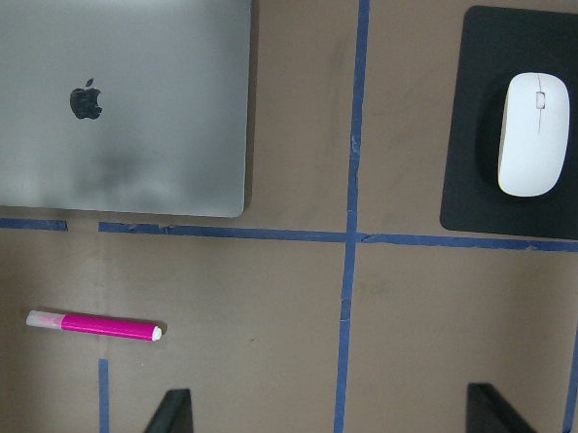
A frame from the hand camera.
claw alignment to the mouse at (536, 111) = right: 8.0 inches and up: 5.5 inches
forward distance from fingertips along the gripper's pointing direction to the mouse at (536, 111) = 10.2 inches
